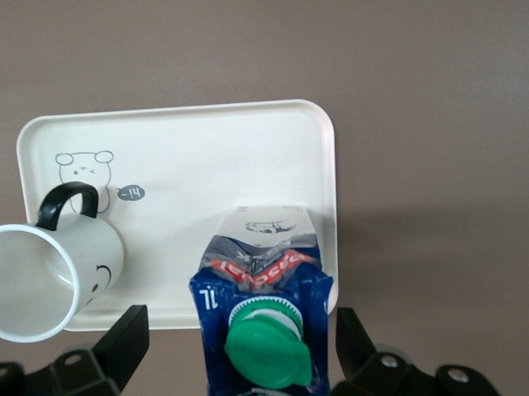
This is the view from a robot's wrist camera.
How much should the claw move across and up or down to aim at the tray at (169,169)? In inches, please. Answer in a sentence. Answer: For a straight-on approach to the tray at (169,169), shift the end effector 3.3 inches to the left and 2.8 inches up.
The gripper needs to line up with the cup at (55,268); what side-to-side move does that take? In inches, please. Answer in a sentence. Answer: Lining my fingers up with the cup at (55,268) takes a sideways move of 7.5 inches to the left.
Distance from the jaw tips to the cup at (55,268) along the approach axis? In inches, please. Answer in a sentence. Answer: Ignoring sideways offset, the cup at (55,268) is ahead of the fingertips along the gripper's axis by 5.5 inches.
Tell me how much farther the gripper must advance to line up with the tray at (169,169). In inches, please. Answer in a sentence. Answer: Counting only the direction the gripper points, the tray at (169,169) is ahead of the jaw tips by 6.3 inches.
